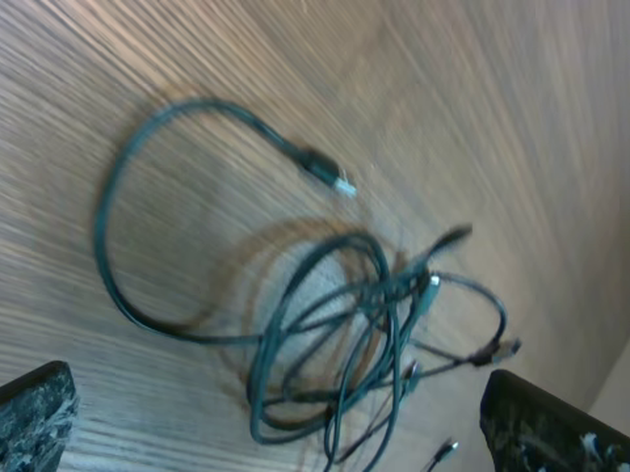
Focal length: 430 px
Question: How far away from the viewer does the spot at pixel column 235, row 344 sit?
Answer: 207 millimeters.

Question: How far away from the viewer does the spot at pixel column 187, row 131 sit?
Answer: 158 millimeters.

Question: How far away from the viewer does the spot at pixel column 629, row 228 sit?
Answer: 607 millimeters.

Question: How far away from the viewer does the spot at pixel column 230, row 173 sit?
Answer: 176 millimeters.

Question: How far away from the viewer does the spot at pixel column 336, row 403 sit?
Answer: 280 millimeters.

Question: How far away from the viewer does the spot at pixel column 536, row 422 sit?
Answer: 79 millimeters.

